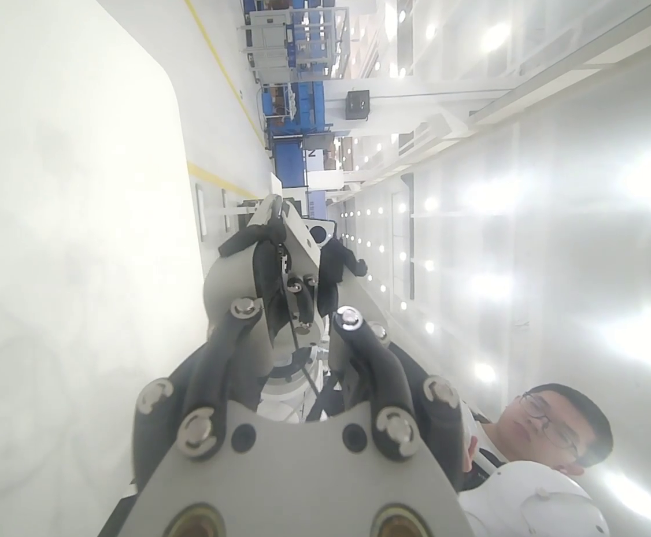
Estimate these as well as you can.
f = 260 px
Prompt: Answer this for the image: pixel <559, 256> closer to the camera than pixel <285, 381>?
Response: No.

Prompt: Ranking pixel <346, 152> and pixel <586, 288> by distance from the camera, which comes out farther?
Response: Pixel <346, 152>.

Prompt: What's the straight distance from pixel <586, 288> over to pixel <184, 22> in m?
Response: 5.34 m.

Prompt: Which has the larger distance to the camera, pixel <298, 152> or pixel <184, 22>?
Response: Pixel <298, 152>.

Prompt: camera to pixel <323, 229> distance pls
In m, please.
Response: 0.27 m.

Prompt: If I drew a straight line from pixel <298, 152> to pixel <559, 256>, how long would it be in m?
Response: 4.82 m.

